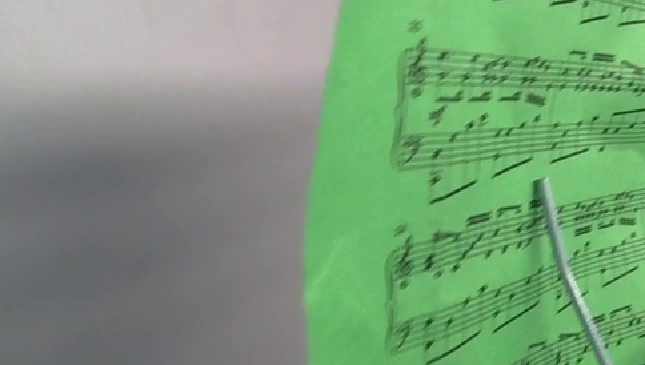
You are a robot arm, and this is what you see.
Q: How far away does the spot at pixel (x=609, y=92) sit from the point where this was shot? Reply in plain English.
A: The range from the camera to the spot at pixel (x=609, y=92) is 14.8 cm.
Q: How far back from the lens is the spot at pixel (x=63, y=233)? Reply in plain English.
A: The range from the camera to the spot at pixel (x=63, y=233) is 43.9 cm.
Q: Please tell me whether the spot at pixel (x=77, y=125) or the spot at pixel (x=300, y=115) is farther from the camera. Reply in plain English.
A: Ranking the spot at pixel (x=77, y=125) and the spot at pixel (x=300, y=115) by depth, the farther comes out as the spot at pixel (x=300, y=115).
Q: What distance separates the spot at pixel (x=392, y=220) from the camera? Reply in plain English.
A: The camera is separated from the spot at pixel (x=392, y=220) by 11.5 cm.
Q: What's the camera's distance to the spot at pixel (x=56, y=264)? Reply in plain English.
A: The photo places the spot at pixel (x=56, y=264) at a depth of 43.9 cm.
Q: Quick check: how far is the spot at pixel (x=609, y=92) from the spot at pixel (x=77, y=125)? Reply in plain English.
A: Straight-line distance, the spot at pixel (x=609, y=92) to the spot at pixel (x=77, y=125): 38.1 cm.
